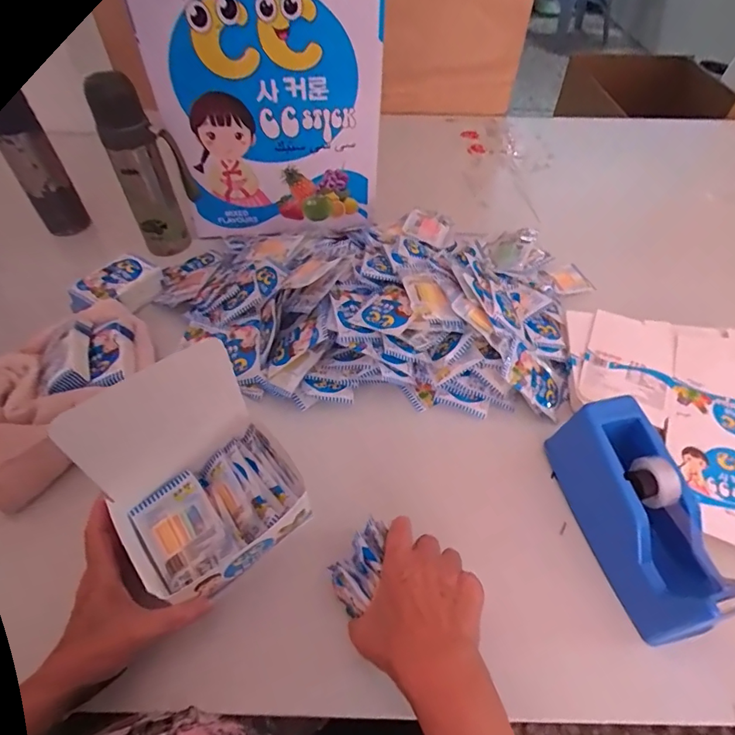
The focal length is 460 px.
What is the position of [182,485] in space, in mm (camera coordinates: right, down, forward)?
(-176, 112, 434)

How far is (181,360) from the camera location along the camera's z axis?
14.08 inches

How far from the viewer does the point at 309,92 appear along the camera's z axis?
58.4cm

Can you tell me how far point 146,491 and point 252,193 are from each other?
1.490ft

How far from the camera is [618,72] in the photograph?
1.424 meters

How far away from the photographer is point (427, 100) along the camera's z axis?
3.074 ft

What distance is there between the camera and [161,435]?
15.89 inches

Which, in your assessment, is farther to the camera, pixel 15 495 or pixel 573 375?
pixel 573 375

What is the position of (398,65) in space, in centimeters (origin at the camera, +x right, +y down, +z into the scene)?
(5.9, -57.7, 87.1)

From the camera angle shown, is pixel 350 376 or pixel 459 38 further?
pixel 459 38

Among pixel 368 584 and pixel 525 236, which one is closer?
pixel 368 584

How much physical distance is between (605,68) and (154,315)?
1.547 m

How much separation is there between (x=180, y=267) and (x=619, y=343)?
2.039ft

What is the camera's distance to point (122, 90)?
500mm

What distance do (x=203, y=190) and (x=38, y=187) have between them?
24.6cm

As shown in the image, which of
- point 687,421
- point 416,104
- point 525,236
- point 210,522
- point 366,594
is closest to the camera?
point 366,594

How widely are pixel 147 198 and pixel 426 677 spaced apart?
25.46 inches

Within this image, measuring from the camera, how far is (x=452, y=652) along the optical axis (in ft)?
0.996

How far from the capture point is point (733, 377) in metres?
0.552

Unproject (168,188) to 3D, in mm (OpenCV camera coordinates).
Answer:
(-268, -242, 616)

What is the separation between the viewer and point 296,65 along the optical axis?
0.579 meters

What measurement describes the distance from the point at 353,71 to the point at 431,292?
0.317 m

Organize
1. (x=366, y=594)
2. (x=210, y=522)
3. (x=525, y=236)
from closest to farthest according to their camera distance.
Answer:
(x=366, y=594) → (x=210, y=522) → (x=525, y=236)
